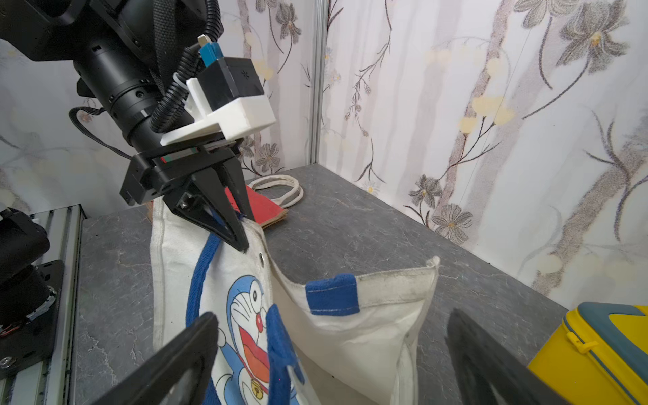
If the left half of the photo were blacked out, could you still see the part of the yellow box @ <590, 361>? yes
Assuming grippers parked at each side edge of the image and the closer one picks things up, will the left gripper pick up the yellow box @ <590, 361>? no
